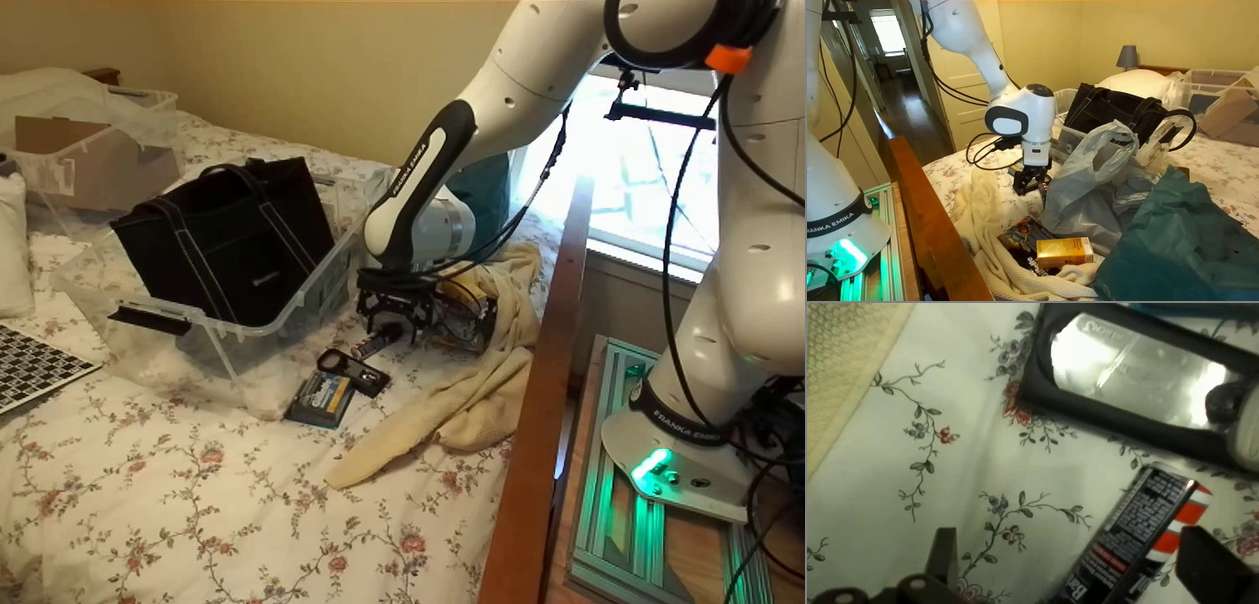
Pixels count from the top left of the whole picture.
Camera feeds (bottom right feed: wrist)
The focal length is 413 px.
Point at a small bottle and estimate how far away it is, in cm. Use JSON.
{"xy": [1127, 538], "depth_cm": 21.2}
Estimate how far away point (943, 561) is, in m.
0.128
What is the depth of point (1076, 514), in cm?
22.0
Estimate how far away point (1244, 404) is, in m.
0.199
